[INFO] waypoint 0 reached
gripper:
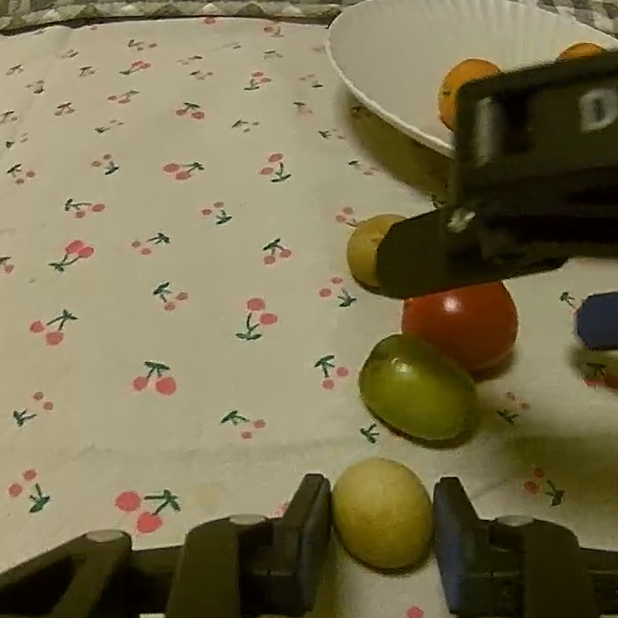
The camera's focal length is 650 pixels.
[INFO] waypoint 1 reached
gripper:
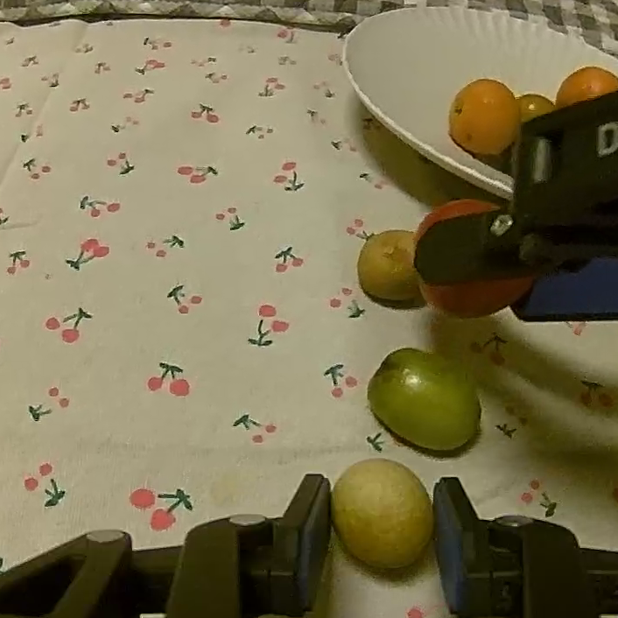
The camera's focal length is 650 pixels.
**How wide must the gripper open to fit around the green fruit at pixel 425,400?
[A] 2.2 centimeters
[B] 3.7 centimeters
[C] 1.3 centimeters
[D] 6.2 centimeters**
B

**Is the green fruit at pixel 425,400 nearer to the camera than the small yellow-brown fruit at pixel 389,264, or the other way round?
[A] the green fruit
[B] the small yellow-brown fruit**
A

